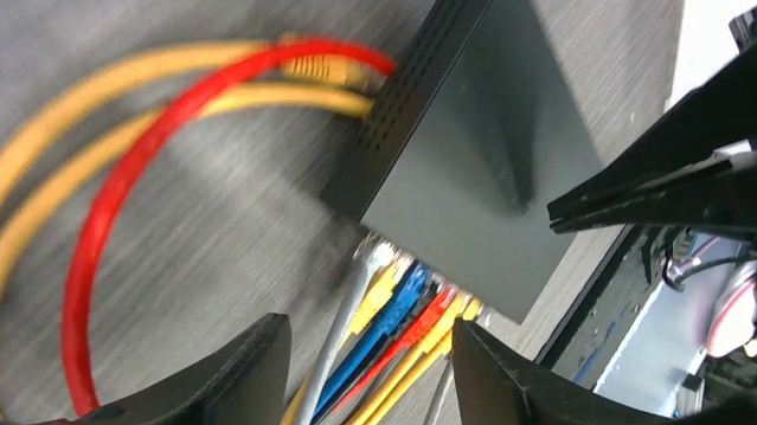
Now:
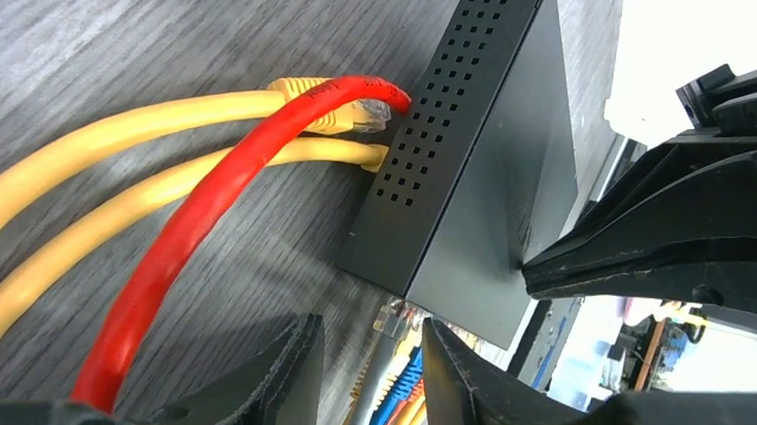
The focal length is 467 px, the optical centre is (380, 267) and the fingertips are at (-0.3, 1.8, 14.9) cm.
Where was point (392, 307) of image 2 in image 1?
[370, 241]
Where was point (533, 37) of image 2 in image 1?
[496, 12]
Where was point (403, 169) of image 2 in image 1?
[378, 122]
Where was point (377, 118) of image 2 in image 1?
[370, 77]
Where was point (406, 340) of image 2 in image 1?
[386, 274]
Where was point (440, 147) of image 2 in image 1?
[406, 105]
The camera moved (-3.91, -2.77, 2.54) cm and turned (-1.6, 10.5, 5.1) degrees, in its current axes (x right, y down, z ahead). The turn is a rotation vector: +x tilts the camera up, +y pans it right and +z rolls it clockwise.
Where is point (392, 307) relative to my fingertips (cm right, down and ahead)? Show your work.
Match in image 1: (370, 241)
Lens distortion: small
Without the rotation = (370, 241) rotated by (1.6, -10.5, -5.1) degrees = (280, 232)
Disparity in x = 280 - 392 = -112 px
Pixels from centre = 280 - 380 = -100 px
Depth = (focal length · move right - pixels from centre · move ahead) / disparity = (467 · (-3.91) - (-100) · 2.54) / (-112) = (-1825.97 - (-254)) / (-112) = -1571.97 / (-112) = 14.0 cm
Right of the camera = (x - centre x) · depth / focal length = (392 - 380) · 14.0 / 467 = 0.4 cm
Down from the camera = (y - centre y) · depth / focal length = (307 - 267) · 14.0 / 467 = 1.2 cm
From the fingertips = (right, down, depth) - fingertips = (0.4, 1.2, 14.0) - (-0.3, 1.8, 14.9) = (0.7, -0.6, -0.9) cm
Is that point where the fingertips would close? maybe
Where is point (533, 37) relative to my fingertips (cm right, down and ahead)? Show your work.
Match in image 1: (496, 12)
Lens distortion: small
Without the rotation = (496, 12) rotated by (1.6, -10.5, -5.1) degrees = (386, -4)
Disparity in x = 386 - 533 = -147 px
Pixels from centre = 386 - 380 = 6 px
Depth = (focal length · move right - pixels from centre · move ahead) / disparity = (467 · (-3.91) - 6 · 2.54) / (-147) = (-1825.97 - 15.24) / (-147) = -1841.21 / (-147) = 12.5 cm
Right of the camera = (x - centre x) · depth / focal length = (533 - 380) · 12.5 / 467 = 4.1 cm
Down from the camera = (y - centre y) · depth / focal length = (37 - 267) · 12.5 / 467 = -6.2 cm
From the fingertips = (right, down, depth) - fingertips = (4.1, -6.2, 12.5) - (-0.3, 1.8, 14.9) = (4.4, -8.0, -2.4) cm
Is that point where the fingertips would close? no
